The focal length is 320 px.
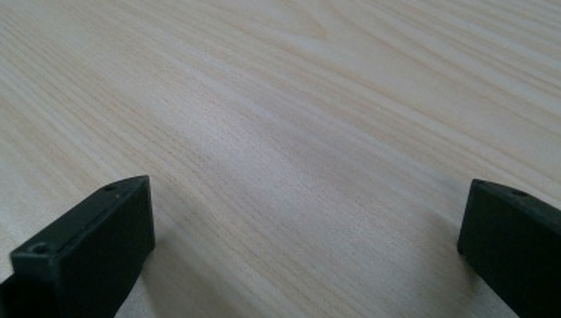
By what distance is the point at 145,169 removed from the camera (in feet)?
0.356

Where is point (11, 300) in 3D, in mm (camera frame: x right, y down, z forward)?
(-41, 22, 47)

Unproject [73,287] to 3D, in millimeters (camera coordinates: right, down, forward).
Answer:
(-34, 21, 52)

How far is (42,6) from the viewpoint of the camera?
14.7 centimetres

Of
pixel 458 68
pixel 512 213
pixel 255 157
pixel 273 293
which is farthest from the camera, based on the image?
pixel 458 68

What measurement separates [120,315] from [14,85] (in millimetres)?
103

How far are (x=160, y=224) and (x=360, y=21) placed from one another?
0.119 metres

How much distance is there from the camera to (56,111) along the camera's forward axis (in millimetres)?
119

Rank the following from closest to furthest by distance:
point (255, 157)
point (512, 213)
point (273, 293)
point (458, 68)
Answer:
1. point (512, 213)
2. point (273, 293)
3. point (255, 157)
4. point (458, 68)

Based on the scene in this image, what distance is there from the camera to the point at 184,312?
0.290ft

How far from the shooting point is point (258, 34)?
0.140 meters

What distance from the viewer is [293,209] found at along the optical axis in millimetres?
103

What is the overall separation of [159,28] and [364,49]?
0.295 ft

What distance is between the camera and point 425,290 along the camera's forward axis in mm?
92

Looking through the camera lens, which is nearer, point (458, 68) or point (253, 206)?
point (253, 206)

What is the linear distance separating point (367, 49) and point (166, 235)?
108mm

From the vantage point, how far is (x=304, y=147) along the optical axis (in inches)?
4.48

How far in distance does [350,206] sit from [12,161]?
0.382ft

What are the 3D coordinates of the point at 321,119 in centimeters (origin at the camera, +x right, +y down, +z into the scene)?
(1.5, -1.5, 12.0)

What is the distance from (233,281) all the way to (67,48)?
121 mm

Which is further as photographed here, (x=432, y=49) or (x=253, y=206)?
(x=432, y=49)

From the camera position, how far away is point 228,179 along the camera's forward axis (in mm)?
108

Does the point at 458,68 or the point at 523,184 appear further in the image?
the point at 458,68
